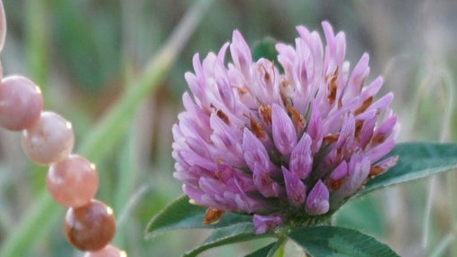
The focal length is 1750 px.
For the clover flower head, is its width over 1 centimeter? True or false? true
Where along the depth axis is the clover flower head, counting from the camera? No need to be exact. 19 centimeters
